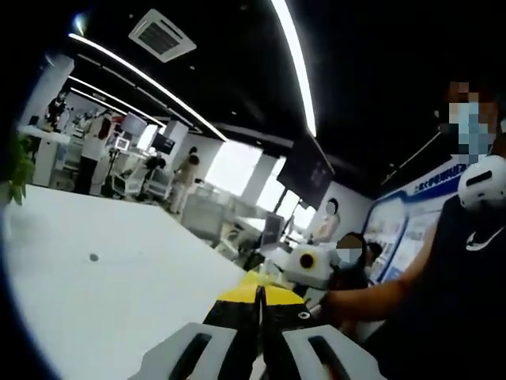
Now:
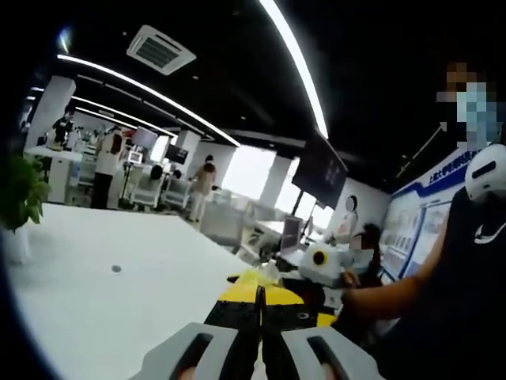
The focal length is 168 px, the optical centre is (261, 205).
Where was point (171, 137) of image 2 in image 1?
[159, 126]
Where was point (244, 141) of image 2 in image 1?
[232, 136]
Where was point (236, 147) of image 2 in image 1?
[222, 142]
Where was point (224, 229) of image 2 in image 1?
[204, 223]
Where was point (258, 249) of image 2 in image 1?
[237, 245]
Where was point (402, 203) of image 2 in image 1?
[385, 209]
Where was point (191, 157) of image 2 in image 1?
[178, 148]
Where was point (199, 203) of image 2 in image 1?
[181, 195]
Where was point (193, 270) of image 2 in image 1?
[172, 263]
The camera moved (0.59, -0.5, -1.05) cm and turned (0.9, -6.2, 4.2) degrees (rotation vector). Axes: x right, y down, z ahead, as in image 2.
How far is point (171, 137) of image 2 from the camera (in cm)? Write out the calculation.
Match in image 1: (159, 126)
Lens distortion: too large to triangulate
Depth ≈ 551.2 cm
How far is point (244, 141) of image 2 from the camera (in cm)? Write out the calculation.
Match in image 1: (232, 136)
Lens distortion: too large to triangulate
Depth ≈ 523.1 cm
